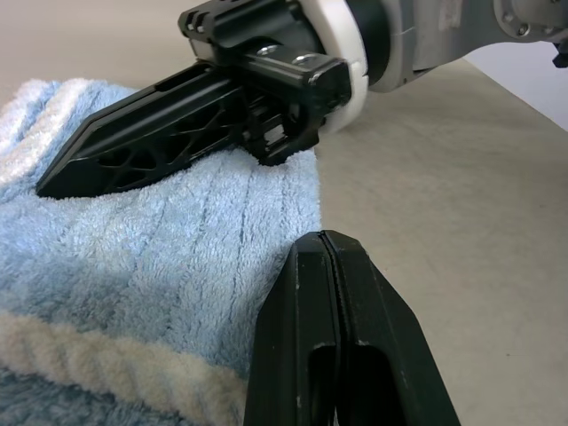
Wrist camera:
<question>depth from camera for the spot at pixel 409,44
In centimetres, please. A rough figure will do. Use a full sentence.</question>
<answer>The depth of the spot at pixel 409,44 is 13 centimeters.</answer>
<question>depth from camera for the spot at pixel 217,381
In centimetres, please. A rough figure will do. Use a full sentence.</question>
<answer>The depth of the spot at pixel 217,381 is 7 centimeters.</answer>
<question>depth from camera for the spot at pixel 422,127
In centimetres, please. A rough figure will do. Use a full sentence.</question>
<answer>The depth of the spot at pixel 422,127 is 19 centimeters.</answer>
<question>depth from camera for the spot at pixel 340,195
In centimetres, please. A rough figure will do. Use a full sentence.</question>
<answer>The depth of the spot at pixel 340,195 is 14 centimeters.</answer>
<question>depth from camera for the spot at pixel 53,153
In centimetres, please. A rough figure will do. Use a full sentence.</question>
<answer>The depth of the spot at pixel 53,153 is 12 centimeters.</answer>
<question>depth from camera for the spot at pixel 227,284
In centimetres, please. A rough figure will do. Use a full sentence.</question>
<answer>The depth of the spot at pixel 227,284 is 9 centimeters.</answer>
